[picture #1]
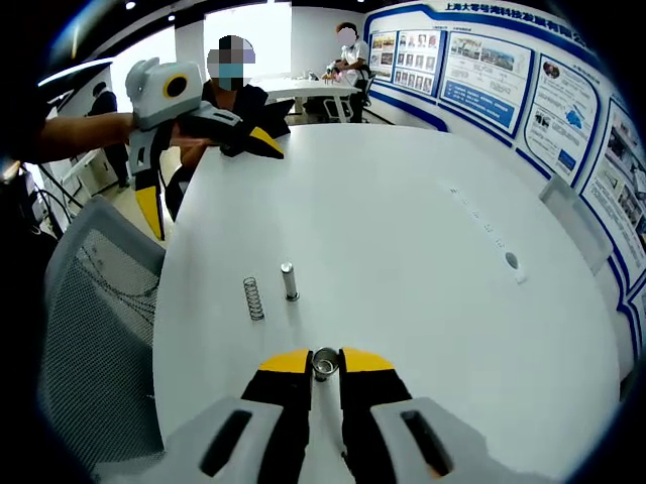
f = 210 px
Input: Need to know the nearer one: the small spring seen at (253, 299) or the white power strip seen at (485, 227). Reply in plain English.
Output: In this photo, of the small spring seen at (253, 299) and the white power strip seen at (485, 227), the one closer to the camera is the small spring.
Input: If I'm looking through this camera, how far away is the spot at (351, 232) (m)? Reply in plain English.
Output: Looking through the camera, the spot at (351, 232) is about 0.317 m away.
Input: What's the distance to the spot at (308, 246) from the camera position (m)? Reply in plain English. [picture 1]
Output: In camera coordinates, the spot at (308, 246) has a depth of 0.295 m.
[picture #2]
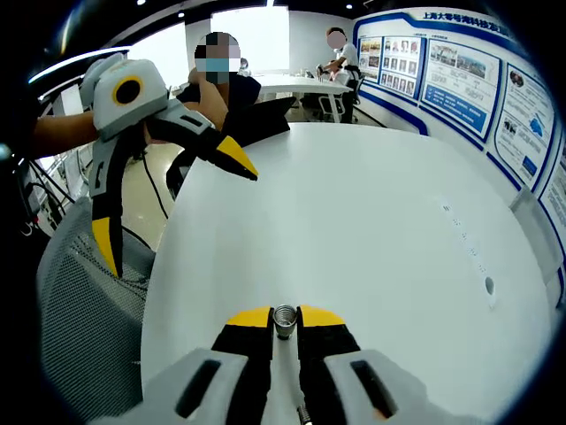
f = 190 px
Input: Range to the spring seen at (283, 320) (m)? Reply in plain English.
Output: The spring seen at (283, 320) sits 0.111 m from the camera.
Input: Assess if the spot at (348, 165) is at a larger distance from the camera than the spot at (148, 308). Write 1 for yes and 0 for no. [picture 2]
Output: 1
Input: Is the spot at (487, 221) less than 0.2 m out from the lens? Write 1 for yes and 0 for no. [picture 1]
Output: 0
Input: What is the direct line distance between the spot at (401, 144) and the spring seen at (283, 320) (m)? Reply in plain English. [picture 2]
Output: The Euclidean distance from the spot at (401, 144) to the spring seen at (283, 320) measures 0.679 m.
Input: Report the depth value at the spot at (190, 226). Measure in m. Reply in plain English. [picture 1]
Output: The distance from the camera to the spot at (190, 226) comes out to 0.315 m.
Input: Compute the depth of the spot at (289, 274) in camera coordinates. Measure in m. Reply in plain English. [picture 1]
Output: The camera sees the spot at (289, 274) at a depth of 0.200 m.
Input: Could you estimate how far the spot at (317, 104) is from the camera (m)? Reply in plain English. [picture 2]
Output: The spot at (317, 104) has a depth from the camera of 2.019 m.
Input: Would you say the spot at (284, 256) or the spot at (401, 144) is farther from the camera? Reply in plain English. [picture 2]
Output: In terms of distance to the camera, between the spot at (284, 256) and the spot at (401, 144) the larger belongs to the spot at (401, 144).
